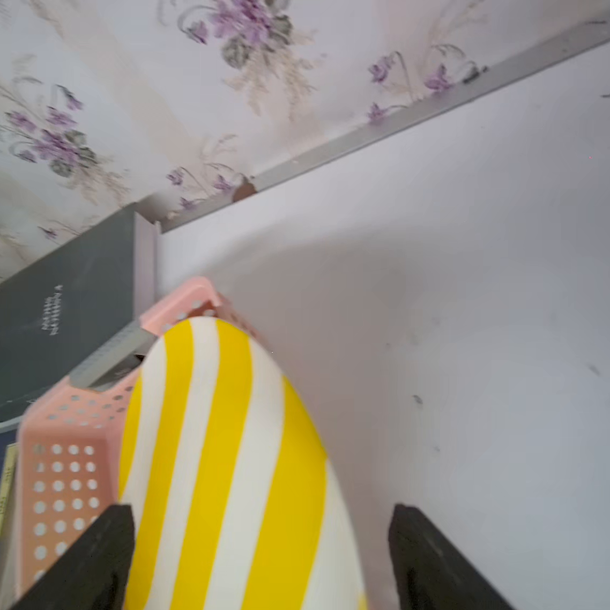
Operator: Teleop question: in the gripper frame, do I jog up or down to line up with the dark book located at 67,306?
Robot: down
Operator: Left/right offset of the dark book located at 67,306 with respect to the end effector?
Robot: 21.3 cm left
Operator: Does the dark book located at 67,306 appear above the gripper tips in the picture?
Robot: yes
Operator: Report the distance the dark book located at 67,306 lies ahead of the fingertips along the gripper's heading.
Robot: about 30.2 cm
